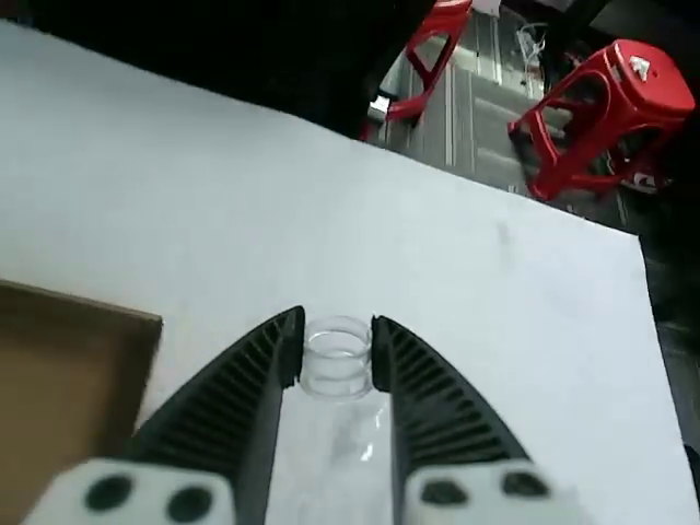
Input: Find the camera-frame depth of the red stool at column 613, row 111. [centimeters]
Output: 143.3 centimeters
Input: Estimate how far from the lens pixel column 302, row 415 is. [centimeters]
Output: 37.7 centimeters
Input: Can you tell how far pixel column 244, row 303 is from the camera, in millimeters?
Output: 401 millimeters
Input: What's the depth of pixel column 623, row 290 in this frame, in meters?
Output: 0.571 meters
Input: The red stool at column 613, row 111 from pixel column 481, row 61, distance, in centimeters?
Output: 58.3 centimeters
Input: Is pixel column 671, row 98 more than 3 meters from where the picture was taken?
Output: No
